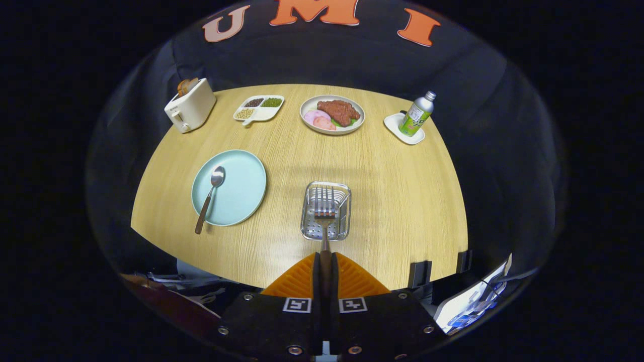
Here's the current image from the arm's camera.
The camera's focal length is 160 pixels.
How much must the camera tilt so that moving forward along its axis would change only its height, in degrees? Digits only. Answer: 25
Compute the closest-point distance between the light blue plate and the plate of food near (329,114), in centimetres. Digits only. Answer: 17.9
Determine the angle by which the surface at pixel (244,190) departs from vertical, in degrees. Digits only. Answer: 87
